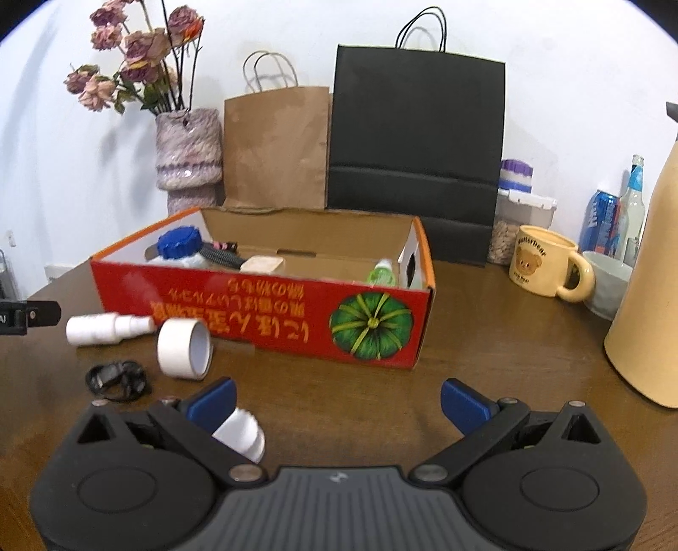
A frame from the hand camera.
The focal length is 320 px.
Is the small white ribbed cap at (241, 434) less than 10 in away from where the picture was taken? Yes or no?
yes

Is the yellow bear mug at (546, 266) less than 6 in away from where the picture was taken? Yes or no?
no

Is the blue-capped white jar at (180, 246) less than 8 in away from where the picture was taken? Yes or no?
no

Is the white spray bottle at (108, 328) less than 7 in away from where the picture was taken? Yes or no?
no

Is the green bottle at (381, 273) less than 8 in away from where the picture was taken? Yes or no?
no

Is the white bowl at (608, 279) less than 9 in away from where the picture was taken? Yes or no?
no

